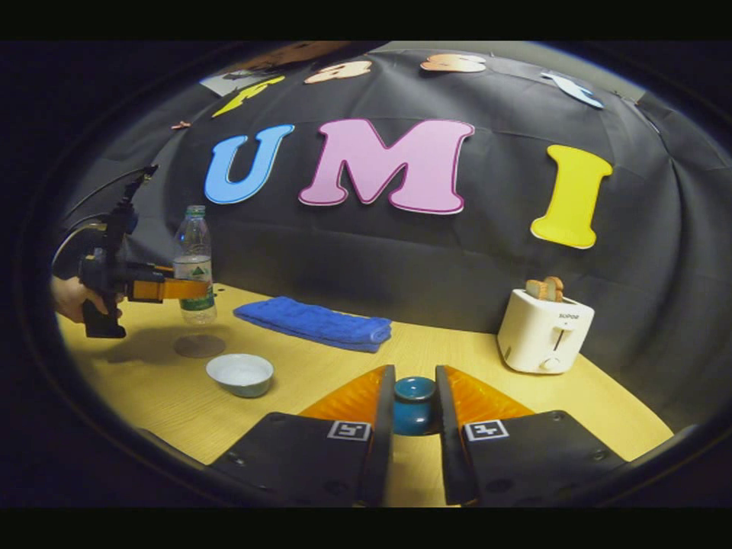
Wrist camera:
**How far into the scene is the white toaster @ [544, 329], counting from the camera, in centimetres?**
28.4 cm

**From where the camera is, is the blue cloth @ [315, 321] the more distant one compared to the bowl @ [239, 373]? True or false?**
true

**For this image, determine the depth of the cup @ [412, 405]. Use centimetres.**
10.7 cm

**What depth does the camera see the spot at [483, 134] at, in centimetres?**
47.2 cm

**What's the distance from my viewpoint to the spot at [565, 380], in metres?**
0.277 m

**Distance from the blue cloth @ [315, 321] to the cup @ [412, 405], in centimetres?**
46.2 cm

